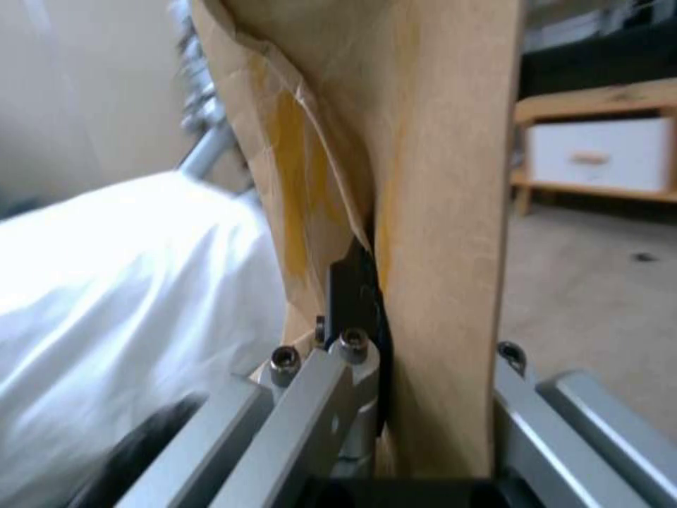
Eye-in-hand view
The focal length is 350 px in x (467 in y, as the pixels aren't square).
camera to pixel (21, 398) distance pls 15.1 inches
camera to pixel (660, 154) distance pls 42.9 inches
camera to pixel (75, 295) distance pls 16.7 inches
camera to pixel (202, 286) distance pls 18.9 inches
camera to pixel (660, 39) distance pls 48.2 inches
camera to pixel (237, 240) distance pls 20.3 inches
